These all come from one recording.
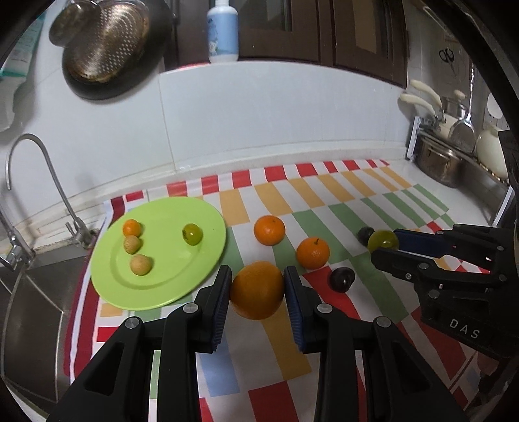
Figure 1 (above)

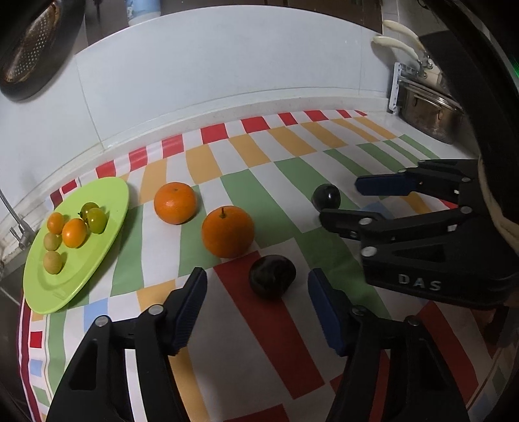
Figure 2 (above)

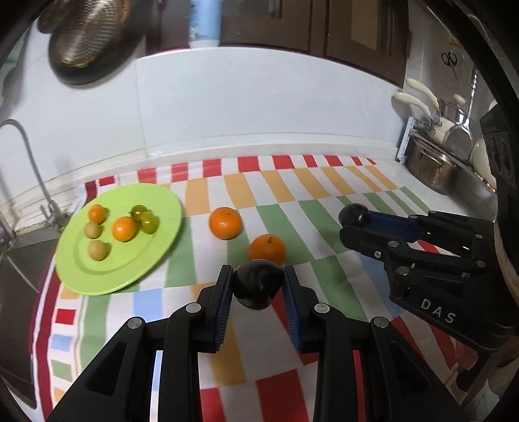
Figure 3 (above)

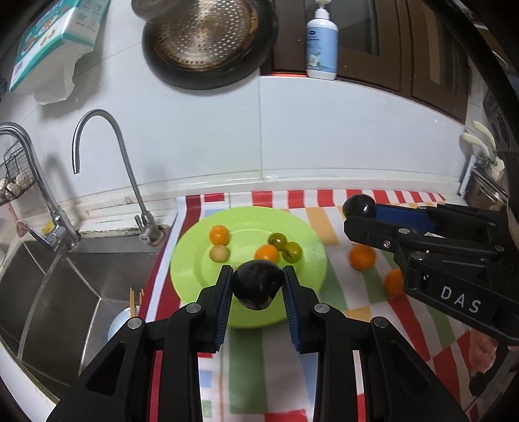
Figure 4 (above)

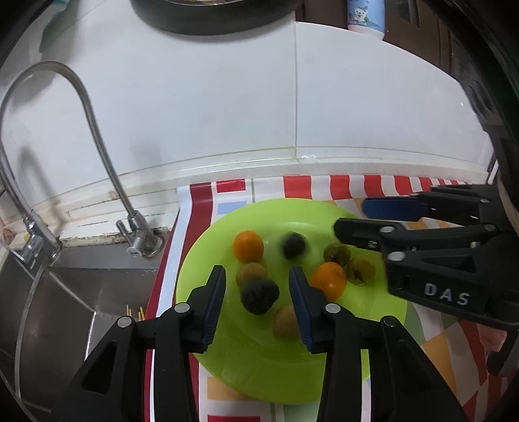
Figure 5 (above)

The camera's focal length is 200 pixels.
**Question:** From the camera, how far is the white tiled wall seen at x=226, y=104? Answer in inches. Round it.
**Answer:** Approximately 9 in.

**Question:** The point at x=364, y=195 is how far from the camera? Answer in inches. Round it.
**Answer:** Its depth is about 11 in.

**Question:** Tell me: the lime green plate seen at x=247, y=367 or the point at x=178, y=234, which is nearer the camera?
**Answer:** The lime green plate seen at x=247, y=367 is closer.

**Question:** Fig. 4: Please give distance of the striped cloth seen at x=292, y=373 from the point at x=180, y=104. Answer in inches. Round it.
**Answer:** About 17 in.

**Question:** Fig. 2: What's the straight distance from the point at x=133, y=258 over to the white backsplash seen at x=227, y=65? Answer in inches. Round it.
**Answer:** Just about 13 in.

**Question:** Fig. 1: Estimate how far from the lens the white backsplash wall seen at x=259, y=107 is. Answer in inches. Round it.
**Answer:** Close to 14 in.

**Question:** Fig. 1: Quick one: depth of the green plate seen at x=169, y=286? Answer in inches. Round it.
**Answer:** Close to 8 in.

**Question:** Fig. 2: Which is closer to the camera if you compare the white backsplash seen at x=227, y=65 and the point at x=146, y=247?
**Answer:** Pretty sure it's the point at x=146, y=247.

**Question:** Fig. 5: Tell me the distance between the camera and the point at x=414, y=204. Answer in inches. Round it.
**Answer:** Somewhere near 4 in.

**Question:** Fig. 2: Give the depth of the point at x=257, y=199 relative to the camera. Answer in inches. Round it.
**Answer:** That's 8 in.

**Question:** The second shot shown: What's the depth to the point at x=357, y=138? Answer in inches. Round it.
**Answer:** The point at x=357, y=138 sits about 11 in away.

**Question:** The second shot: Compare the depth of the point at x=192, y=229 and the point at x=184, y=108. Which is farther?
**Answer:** The point at x=184, y=108, I'd say.

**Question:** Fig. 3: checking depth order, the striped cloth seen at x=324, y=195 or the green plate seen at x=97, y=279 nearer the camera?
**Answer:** Closer: the green plate

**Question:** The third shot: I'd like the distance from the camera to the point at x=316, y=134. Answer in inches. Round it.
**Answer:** The point at x=316, y=134 sits about 17 in away.

